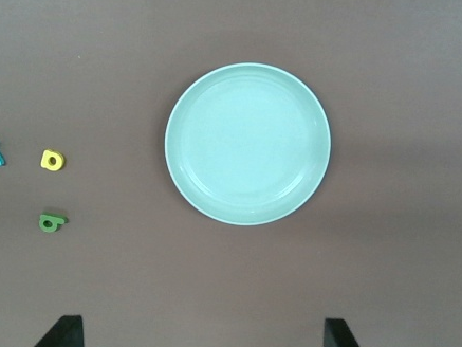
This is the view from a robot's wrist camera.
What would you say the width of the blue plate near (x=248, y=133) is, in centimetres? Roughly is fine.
20 centimetres

